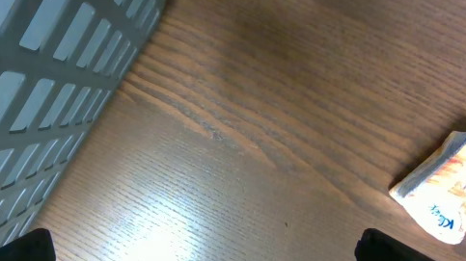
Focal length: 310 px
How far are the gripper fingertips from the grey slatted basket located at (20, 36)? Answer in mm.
About 100 millimetres straight-line.
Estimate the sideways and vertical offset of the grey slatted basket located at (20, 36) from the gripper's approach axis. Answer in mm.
Move 67 millimetres to the left and 55 millimetres up.
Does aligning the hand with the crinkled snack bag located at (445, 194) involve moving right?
yep
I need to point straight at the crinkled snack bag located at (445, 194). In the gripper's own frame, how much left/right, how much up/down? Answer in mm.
To center the crinkled snack bag located at (445, 194) on the tool axis, the gripper moves 182 millimetres to the right and 68 millimetres down.
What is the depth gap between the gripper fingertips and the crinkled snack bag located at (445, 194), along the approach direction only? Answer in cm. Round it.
12 centimetres in the pointing direction.
